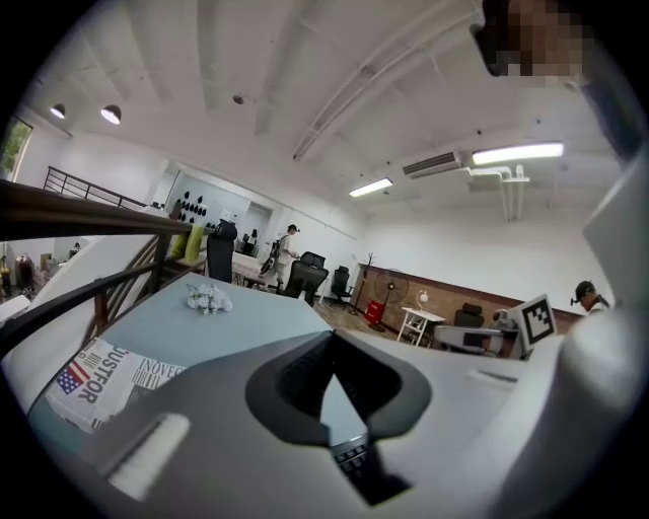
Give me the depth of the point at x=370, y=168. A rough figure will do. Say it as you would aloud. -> three hundred four centimetres
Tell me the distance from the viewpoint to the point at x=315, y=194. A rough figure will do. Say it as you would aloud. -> three hundred ninety-seven centimetres
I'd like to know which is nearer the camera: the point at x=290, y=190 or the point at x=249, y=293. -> the point at x=249, y=293
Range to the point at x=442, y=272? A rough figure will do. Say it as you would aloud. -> two hundred sixty-three centimetres
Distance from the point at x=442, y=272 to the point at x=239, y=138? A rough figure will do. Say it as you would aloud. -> five hundred forty-one centimetres
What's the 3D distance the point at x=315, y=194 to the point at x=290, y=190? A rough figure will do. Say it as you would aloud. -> seventy centimetres
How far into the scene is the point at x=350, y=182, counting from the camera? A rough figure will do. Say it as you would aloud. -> three hundred eighty-two centimetres
